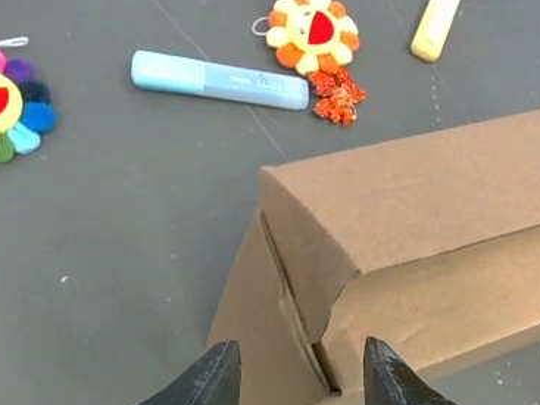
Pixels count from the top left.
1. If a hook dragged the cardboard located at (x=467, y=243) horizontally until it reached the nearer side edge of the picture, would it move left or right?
Right.
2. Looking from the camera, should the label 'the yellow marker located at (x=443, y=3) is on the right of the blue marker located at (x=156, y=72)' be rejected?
No.
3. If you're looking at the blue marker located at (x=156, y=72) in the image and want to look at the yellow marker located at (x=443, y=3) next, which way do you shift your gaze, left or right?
Right.
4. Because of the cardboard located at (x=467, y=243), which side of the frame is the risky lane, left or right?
Right.
